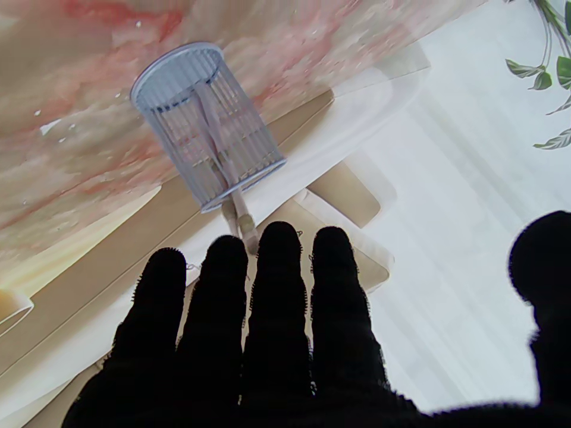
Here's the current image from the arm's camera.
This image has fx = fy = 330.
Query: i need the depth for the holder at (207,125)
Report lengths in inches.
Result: 10.0
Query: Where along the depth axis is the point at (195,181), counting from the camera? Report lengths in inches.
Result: 9.3
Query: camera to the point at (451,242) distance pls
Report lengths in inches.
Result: 25.6
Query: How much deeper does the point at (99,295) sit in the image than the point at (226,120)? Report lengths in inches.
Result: 8.6
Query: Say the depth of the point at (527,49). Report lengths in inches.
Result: 33.2
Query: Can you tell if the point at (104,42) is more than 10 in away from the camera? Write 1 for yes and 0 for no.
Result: 0
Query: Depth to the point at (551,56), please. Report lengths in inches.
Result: 33.7
